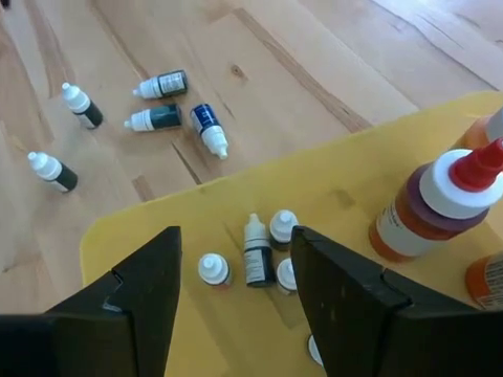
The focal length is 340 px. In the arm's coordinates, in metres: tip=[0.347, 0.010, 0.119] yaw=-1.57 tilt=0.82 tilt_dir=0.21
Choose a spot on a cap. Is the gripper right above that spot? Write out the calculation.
Cap: pixel (477, 168)
Going straight down, the gripper lands at: (271, 296)
Offset right in the image ≈ 0.087 m
Offset up in the image ≈ 0.032 m
Image right, in the arm's axes = (cos(yaw), sin(yaw)) = (cos(-1.57), sin(-1.57)) = (0.001, -1.000)
Image up, in the arm's axes = (-sin(yaw), cos(yaw)) = (1.000, 0.001)
Move = offset right × image right + offset up × image up = 0.087 × (0.001, -1.000) + 0.032 × (1.000, 0.001) = (0.032, -0.087) m
Goal = tip + move = (0.347, 0.010) + (0.032, -0.087) = (0.379, -0.077) m
Distance to move = √(0.032² + (-0.087)²) = 0.093 m
Lined up (within 0.02 m)? 0.093 ≥ 0.02, so no
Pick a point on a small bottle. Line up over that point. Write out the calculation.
Small bottle: pixel (56, 173)
Going straight down, the gripper lands at: (271, 296)
Offset right in the image ≈ -0.154 m
Offset up in the image ≈ 0.090 m
Image right, in the arm's axes = (cos(yaw), sin(yaw)) = (cos(-1.57), sin(-1.57)) = (0.001, -1.000)
Image up, in the arm's axes = (-sin(yaw), cos(yaw)) = (1.000, 0.001)
Move = offset right × image right + offset up × image up = -0.154 × (0.001, -1.000) + 0.090 × (1.000, 0.001) = (0.090, 0.154) m
Goal = tip + move = (0.347, 0.010) + (0.090, 0.154) = (0.437, 0.164) m
Distance to move = √(0.090² + 0.154²) = 0.178 m
Lined up already (within 0.02 m)? 0.178 ≥ 0.02, so no
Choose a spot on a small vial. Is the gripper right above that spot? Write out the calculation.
Small vial: pixel (165, 85)
Going straight down, the gripper lands at: (271, 296)
Offset right in the image ≈ -0.075 m
Offset up in the image ≈ 0.172 m
Image right, in the arm's axes = (cos(yaw), sin(yaw)) = (cos(-1.57), sin(-1.57)) = (0.001, -1.000)
Image up, in the arm's axes = (-sin(yaw), cos(yaw)) = (1.000, 0.001)
Move = offset right × image right + offset up × image up = -0.075 × (0.001, -1.000) + 0.172 × (1.000, 0.001) = (0.172, 0.075) m
Goal = tip + move = (0.347, 0.010) + (0.172, 0.075) = (0.519, 0.085) m
Distance to move = √(0.172² + 0.075²) = 0.188 m
Lined up (within 0.02 m)? 0.188 ≥ 0.02, so no
